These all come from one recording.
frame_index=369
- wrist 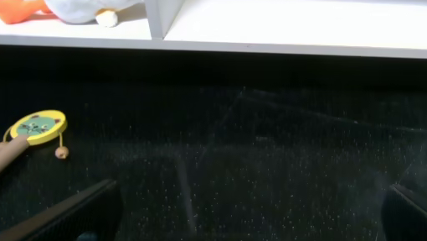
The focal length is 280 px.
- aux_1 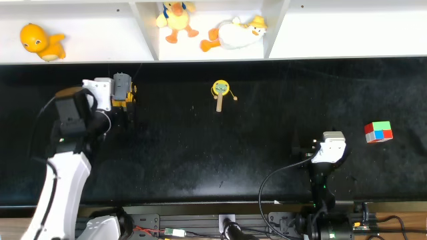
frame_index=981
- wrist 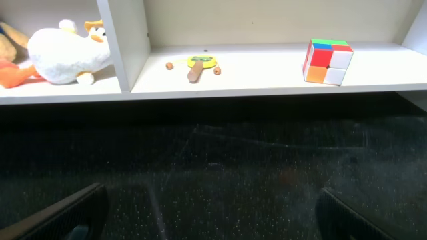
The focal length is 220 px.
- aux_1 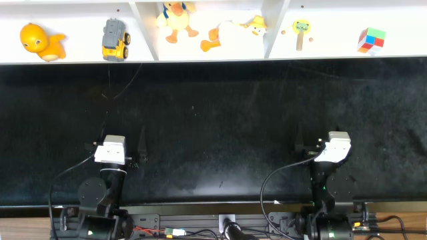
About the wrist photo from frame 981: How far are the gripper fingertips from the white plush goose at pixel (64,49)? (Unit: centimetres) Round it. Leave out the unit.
30
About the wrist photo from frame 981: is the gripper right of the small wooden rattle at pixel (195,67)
yes
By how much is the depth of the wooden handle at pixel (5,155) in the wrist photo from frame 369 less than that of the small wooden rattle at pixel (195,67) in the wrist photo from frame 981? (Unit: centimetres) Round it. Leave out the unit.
9
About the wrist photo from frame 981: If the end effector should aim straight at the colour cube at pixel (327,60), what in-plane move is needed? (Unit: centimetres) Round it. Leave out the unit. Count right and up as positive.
+15, +1
